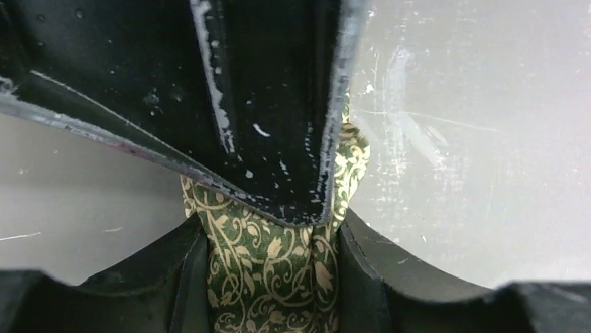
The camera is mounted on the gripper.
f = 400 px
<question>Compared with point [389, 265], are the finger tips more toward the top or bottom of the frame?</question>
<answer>top</answer>
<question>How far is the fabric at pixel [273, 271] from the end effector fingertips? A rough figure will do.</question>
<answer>roughly 4 centimeters</answer>
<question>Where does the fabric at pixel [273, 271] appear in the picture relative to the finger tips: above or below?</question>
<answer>below</answer>
